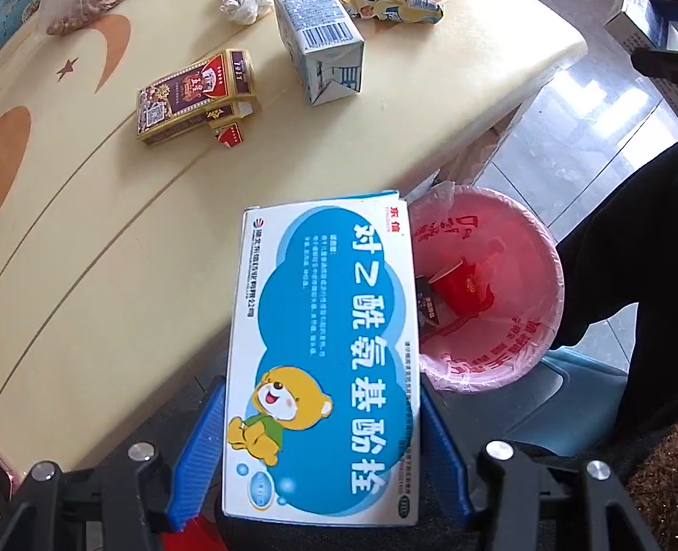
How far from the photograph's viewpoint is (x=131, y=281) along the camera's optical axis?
0.189m

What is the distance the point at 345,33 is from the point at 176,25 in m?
0.166

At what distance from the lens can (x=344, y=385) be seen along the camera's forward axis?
10.4 centimetres

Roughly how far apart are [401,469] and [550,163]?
0.855 meters

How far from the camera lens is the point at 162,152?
19.8cm

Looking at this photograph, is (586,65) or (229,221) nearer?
(229,221)

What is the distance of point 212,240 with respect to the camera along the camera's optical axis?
0.626 feet

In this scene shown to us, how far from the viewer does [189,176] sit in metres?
0.196

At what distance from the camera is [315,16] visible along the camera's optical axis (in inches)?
6.03

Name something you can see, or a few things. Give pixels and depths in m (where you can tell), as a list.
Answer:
- cartoon bear (290, 401): 0.103 m
- pink-lined trash bin (508, 350)

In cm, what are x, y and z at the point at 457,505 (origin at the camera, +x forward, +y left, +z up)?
(6.4, -2.7, -5.0)

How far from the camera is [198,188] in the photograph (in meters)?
0.195

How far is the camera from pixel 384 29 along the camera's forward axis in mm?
208

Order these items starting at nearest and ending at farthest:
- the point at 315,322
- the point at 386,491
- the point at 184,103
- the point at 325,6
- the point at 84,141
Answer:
the point at 386,491
the point at 315,322
the point at 325,6
the point at 184,103
the point at 84,141

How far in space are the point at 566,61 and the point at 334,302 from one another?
0.277 meters

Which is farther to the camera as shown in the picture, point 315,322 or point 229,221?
point 229,221

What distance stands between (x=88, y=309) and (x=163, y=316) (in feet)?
0.193

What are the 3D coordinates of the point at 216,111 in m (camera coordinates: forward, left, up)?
(0.180, 0.068, 0.094)
